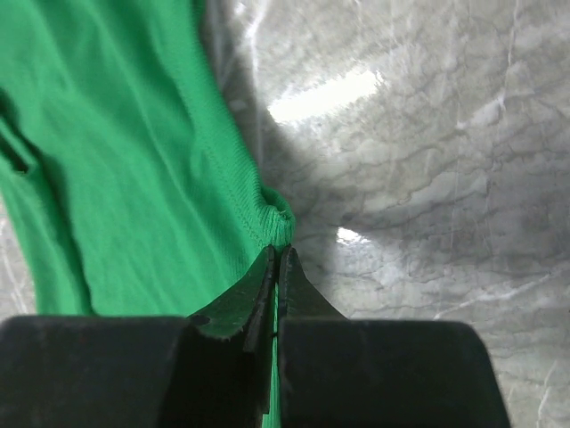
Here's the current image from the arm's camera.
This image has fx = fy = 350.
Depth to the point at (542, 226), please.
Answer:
12.7 centimeters
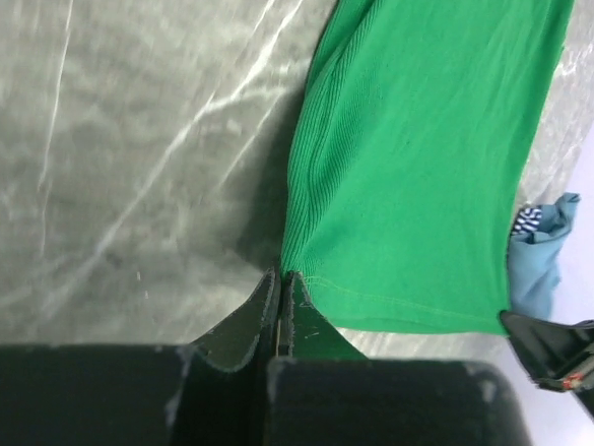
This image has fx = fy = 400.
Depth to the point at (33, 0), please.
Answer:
12.4 centimeters
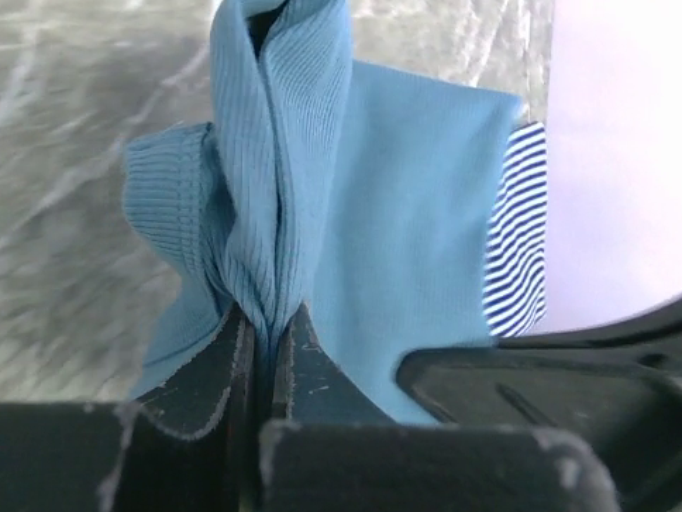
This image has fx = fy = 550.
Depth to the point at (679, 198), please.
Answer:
52.4 centimeters
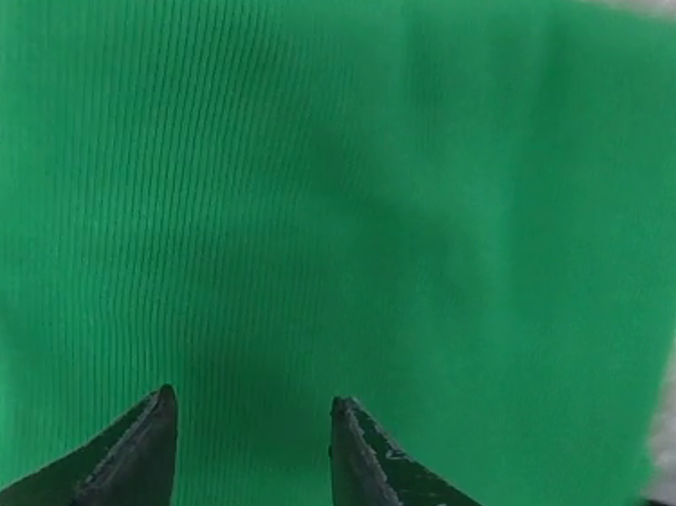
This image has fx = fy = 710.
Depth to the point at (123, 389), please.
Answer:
17.2 centimeters
